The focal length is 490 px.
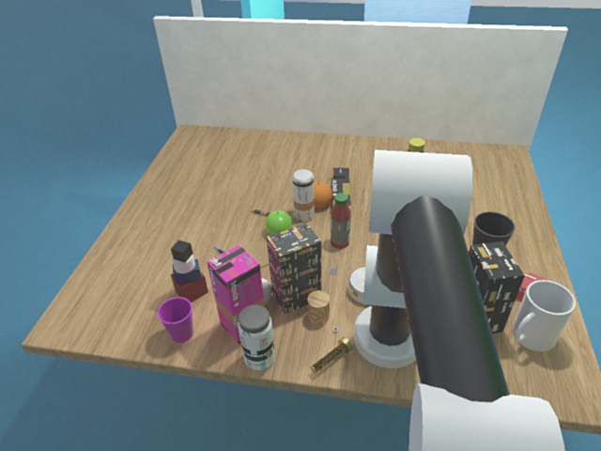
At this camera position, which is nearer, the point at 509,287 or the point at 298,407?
the point at 509,287

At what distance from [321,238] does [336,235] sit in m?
0.068

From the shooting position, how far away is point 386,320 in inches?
35.23

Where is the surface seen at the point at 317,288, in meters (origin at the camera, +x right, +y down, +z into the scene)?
(0.037, 0.136, 1.049)

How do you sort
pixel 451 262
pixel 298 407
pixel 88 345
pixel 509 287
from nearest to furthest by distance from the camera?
pixel 451 262 < pixel 509 287 < pixel 88 345 < pixel 298 407

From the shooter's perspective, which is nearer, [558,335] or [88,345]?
[558,335]

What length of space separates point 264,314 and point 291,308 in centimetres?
16.9

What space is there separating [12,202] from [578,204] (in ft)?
9.488

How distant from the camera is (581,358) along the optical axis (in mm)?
945

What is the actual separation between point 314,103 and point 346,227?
0.564 meters

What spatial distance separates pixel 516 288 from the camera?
0.908 meters

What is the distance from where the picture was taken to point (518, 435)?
16.08 inches

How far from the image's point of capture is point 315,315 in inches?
39.68

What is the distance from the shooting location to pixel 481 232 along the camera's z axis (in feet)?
3.557

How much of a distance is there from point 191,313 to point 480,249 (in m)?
0.577

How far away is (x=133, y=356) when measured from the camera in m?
0.980

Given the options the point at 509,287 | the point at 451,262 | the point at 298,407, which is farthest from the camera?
the point at 298,407

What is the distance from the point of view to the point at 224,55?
1502 millimetres

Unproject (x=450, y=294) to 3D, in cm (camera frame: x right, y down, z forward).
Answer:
(15.2, 7.0, 49.7)

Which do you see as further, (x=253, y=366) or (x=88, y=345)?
(x=88, y=345)

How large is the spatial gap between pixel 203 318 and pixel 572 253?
1.796m

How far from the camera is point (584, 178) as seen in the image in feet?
8.450

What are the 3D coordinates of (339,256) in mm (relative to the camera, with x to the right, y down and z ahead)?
(94, 76, 1176)
